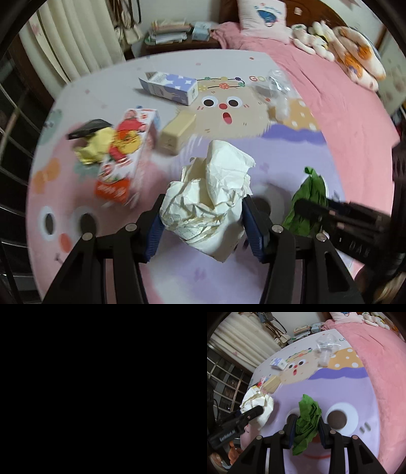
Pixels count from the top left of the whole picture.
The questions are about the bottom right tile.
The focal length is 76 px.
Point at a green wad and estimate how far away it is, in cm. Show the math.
Position in the image: (308, 424)
Endpoints: (295, 424), (318, 427)
Size in pixels = sqrt((318 - 295)**2 + (427 - 424)**2) = 23 px
Actual size ~ 3.0 cm
Depth = focal length * actual size / size in pixels = 76 * 3.0 / 23 = 9.9 cm
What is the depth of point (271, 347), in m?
0.613
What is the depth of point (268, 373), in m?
0.337
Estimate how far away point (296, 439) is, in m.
0.093
